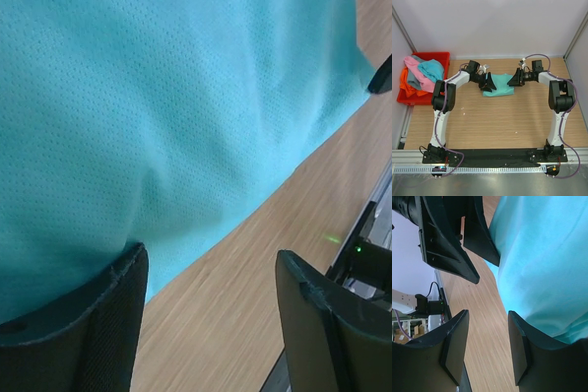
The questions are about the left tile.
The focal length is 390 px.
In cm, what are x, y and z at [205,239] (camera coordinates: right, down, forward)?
(0.4, 1.9, 16.6)

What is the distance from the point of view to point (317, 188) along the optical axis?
1.264ft

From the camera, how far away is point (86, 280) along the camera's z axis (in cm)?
12.2

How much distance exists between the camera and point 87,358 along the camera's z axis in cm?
7.8

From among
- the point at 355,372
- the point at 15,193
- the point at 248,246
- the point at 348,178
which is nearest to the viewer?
the point at 355,372

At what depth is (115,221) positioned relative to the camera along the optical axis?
0.120 m

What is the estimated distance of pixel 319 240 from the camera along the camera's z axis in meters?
0.451

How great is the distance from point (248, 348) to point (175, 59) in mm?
319

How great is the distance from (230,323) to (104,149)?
0.241 metres

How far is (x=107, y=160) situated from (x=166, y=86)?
30mm

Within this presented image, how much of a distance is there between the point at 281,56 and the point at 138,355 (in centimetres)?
17.5

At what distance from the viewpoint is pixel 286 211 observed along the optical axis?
33.4 cm

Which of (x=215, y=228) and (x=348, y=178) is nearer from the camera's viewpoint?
(x=215, y=228)

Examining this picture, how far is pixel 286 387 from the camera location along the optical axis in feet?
1.731

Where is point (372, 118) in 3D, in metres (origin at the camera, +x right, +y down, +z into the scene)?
(0.220, -0.097, 0.469)

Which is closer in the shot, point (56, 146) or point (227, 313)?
point (56, 146)

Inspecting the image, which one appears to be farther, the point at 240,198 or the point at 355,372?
the point at 240,198

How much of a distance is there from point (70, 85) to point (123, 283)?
5.4cm

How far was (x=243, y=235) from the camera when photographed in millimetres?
282

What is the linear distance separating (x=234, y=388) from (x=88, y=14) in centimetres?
36.5

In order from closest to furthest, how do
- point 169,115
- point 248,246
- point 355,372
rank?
point 355,372
point 169,115
point 248,246

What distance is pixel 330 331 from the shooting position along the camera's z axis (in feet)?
0.249

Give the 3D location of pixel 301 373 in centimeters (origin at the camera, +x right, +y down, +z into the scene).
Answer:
(2.8, 4.8, 10.2)
